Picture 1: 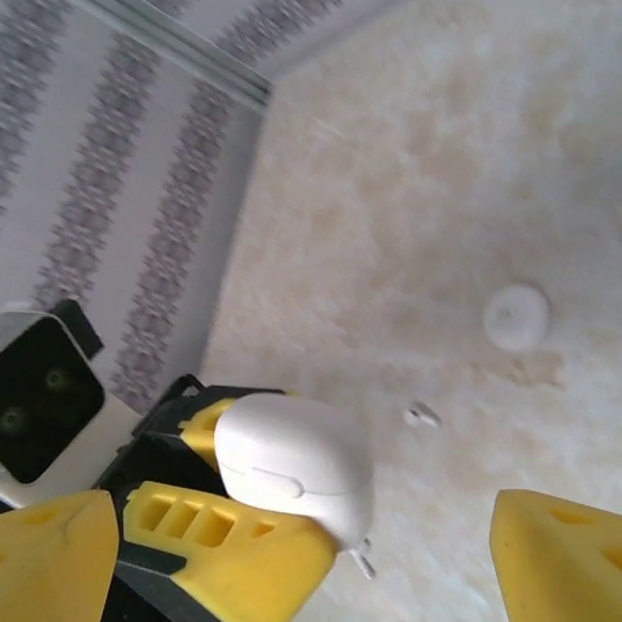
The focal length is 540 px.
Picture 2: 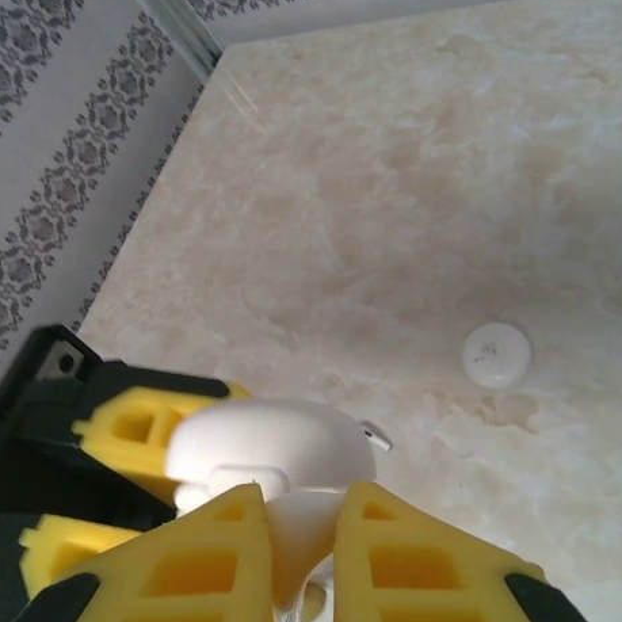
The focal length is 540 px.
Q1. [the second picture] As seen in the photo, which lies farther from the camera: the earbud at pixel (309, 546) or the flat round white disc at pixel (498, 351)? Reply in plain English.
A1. It would be the flat round white disc.

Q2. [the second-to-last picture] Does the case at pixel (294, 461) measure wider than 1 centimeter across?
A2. yes

